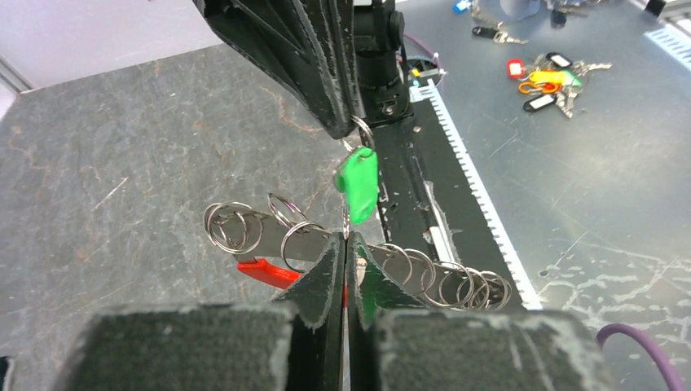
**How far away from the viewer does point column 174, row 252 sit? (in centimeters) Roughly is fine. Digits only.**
45

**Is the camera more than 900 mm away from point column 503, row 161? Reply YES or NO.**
NO

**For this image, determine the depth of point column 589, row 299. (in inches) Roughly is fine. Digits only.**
13

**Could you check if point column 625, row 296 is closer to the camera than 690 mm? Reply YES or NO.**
YES

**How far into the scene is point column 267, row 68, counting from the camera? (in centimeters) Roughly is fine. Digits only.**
16

